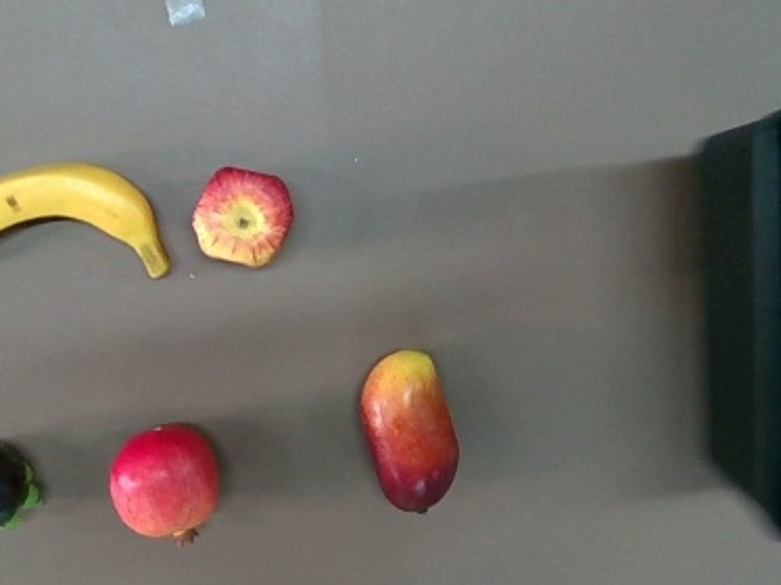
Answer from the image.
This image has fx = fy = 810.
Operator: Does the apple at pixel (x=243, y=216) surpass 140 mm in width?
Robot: No.
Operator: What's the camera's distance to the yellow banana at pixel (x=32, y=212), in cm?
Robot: Approx. 54 cm.
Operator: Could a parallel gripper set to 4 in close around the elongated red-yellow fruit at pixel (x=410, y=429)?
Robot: Yes.
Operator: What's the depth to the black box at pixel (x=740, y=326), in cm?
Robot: Approx. 57 cm.
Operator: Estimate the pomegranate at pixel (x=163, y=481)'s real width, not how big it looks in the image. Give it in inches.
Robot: Approx. 3 in.
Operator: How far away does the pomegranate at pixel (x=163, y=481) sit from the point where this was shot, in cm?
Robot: Approx. 56 cm.
